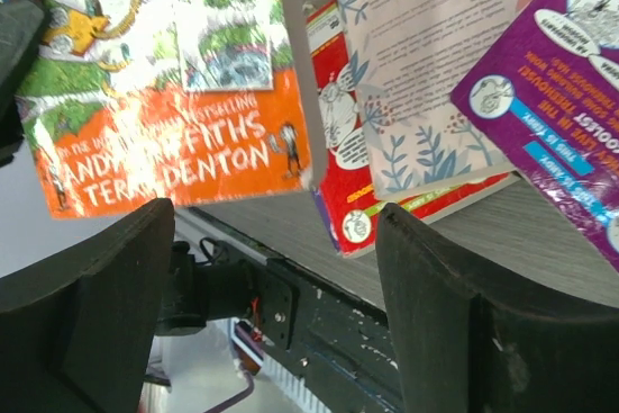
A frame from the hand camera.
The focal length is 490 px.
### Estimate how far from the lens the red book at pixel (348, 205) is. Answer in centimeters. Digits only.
35.3

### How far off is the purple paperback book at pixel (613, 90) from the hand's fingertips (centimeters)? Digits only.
17.1

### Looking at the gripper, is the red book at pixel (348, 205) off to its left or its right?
right

